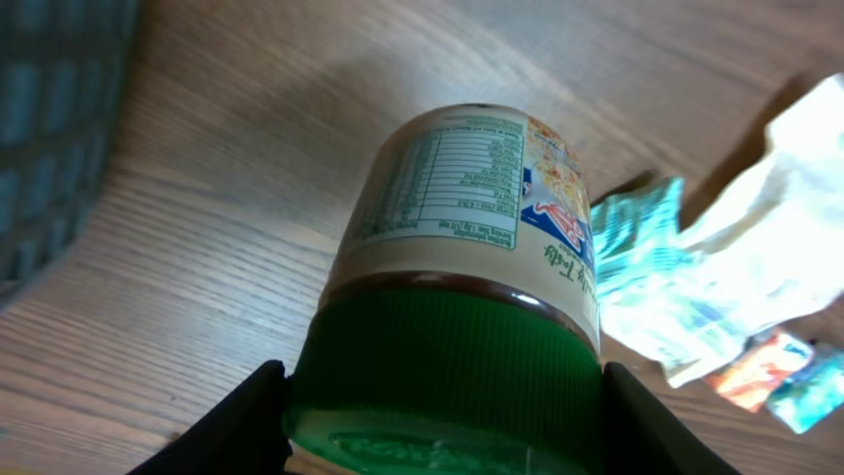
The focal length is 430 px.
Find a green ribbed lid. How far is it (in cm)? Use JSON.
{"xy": [446, 383], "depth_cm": 7.0}
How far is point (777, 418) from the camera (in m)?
0.425
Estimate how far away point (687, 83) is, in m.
0.287
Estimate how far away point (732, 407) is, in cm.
40.9
